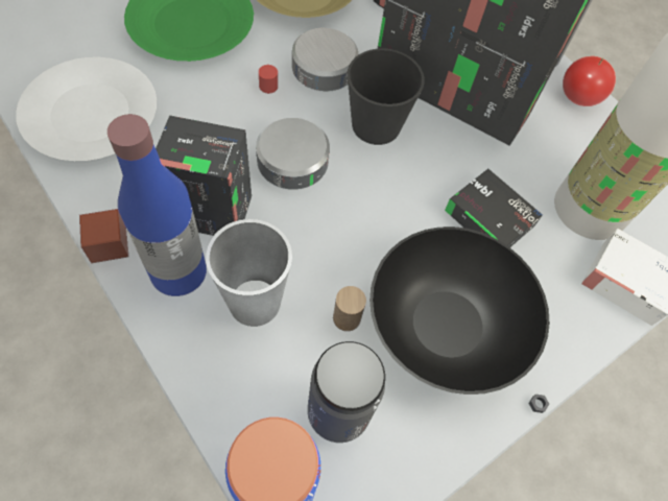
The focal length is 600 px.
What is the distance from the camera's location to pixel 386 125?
69.9 cm

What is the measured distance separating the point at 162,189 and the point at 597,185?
0.439 m

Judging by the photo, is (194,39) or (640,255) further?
(194,39)

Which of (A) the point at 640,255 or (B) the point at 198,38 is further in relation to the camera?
(B) the point at 198,38

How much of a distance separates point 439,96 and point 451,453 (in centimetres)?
42.9

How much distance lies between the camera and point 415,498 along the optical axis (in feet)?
1.805

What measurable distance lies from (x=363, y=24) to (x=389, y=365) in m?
0.491

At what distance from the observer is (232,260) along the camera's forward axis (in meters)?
0.592

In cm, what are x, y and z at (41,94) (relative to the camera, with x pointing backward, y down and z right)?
(-72.9, -18.9, -35.4)

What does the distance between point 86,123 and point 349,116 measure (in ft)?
1.046

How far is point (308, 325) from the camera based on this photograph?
0.623m

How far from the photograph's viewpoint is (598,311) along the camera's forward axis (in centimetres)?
65.3

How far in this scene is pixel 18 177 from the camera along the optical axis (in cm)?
155.1

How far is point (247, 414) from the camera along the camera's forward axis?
0.576m

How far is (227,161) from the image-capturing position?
1.867 feet

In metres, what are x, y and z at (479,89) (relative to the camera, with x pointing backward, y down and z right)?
(-0.713, -0.191, 0.172)

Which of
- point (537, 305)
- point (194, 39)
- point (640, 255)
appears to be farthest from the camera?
point (194, 39)

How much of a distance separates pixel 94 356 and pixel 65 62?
78.2cm

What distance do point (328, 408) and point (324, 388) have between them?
0.021 m

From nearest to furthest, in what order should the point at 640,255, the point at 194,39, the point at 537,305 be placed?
the point at 537,305
the point at 640,255
the point at 194,39

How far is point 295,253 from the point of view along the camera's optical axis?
66.2 centimetres

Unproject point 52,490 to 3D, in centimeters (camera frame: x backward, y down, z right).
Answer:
(-120.9, 48.1, -56.4)

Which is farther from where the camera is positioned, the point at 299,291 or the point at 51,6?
the point at 51,6
